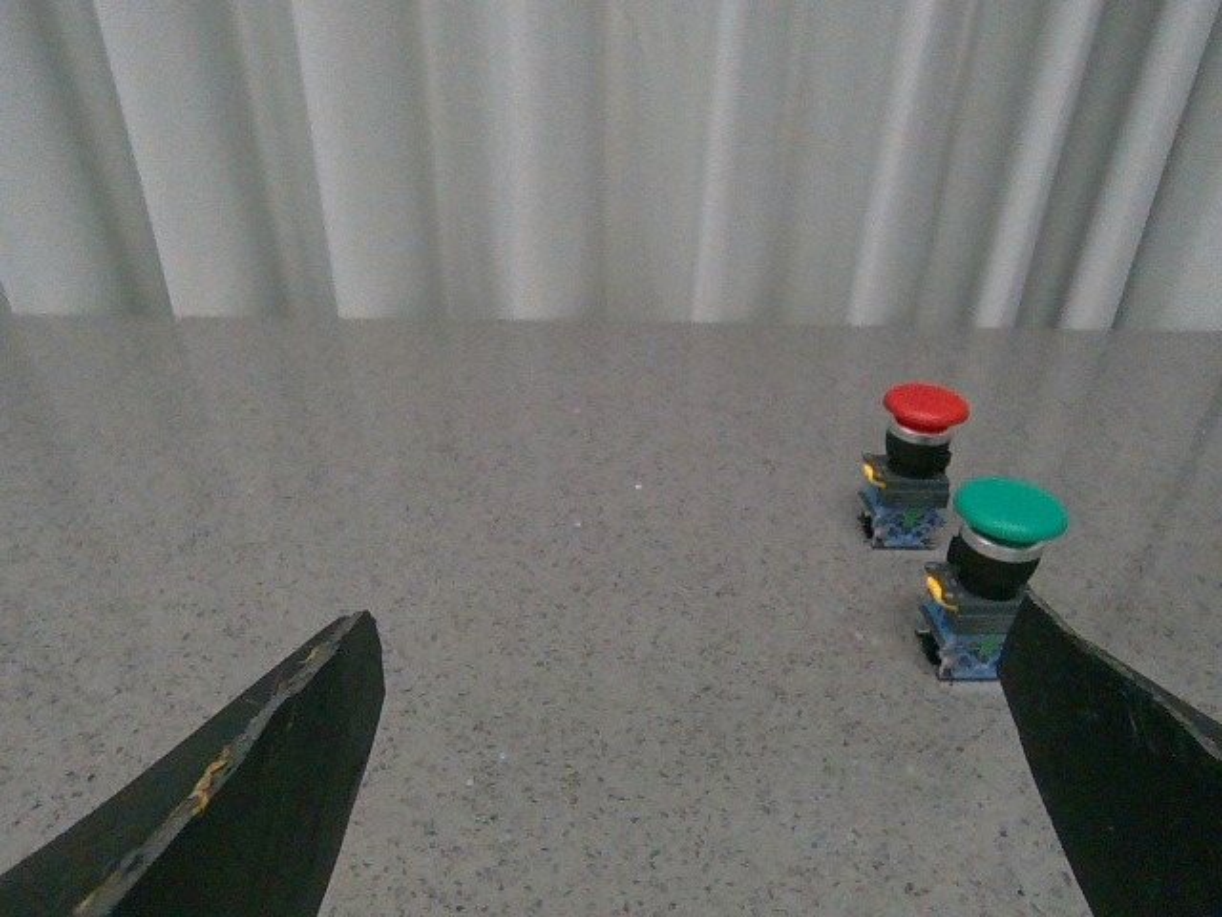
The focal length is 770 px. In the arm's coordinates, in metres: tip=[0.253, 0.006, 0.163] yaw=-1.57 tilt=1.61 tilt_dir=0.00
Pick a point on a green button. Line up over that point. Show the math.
Green button: pixel (991, 597)
Spot straight below the gripper: below the picture
Gap right in the picture ~ 0.137 m
Gap up in the picture ~ 0.151 m
Picture right, in the arm's axes = (cos(yaw), sin(yaw)) = (cos(-1.57), sin(-1.57)) = (0.001, -1.000)
Picture up, in the arm's axes = (-sin(yaw), cos(yaw)) = (1.000, 0.001)
Move = gap right * picture right + gap up * picture up = 0.137 * (0.001, -1.000) + 0.151 * (1.000, 0.001) = (0.151, -0.137) m
New position = tip + move = (0.253, 0.006) + (0.151, -0.137) = (0.404, -0.131) m
Distance to move = sqrt(0.151**2 + (-0.137)**2) = 0.204 m
Lined up to begin with (within 0.02 m)? 0.204 >= 0.02, so no
